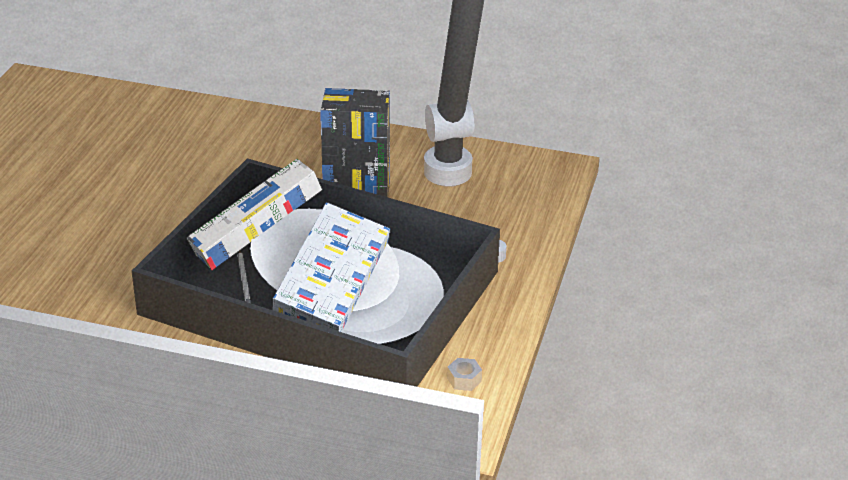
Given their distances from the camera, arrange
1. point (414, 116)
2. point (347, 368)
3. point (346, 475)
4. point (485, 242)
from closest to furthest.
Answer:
point (346, 475)
point (347, 368)
point (485, 242)
point (414, 116)

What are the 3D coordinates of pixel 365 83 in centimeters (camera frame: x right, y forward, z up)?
(-15.0, 381.4, 40.0)

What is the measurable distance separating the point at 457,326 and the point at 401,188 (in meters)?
0.341

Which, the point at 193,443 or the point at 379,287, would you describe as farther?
the point at 379,287

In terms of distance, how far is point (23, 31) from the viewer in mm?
4007

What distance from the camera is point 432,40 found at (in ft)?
13.133

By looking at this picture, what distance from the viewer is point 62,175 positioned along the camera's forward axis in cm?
226.8

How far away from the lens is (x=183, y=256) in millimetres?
2061

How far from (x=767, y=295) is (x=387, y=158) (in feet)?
4.117

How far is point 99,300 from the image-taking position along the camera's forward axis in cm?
202.6

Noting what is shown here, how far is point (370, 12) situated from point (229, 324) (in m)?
2.316

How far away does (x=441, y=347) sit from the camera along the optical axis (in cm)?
194.4

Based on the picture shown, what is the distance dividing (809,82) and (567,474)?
5.249 ft

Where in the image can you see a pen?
(243,277)

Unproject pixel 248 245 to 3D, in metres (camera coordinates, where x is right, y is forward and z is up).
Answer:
(-0.250, 2.127, -0.008)

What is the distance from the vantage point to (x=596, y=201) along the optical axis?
340.4 centimetres

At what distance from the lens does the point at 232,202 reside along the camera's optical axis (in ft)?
7.067

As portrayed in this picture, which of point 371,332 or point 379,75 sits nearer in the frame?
point 371,332
